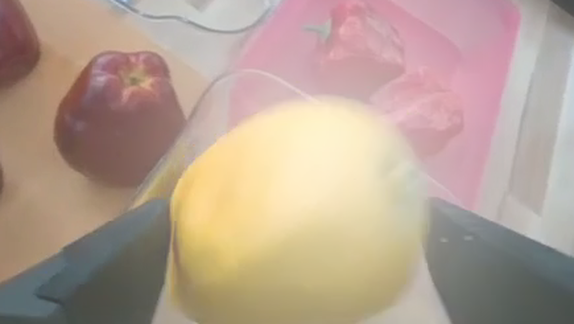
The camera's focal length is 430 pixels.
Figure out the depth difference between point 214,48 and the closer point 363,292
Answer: 0.251 m.
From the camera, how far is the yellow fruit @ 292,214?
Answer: 0.086 m.
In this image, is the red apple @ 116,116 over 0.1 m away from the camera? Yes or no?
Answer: Yes.
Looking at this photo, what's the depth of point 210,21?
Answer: 0.352 m.
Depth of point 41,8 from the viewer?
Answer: 0.269 m.
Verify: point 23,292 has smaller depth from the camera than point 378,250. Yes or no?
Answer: Yes.
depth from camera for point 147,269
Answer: 0.087 m.
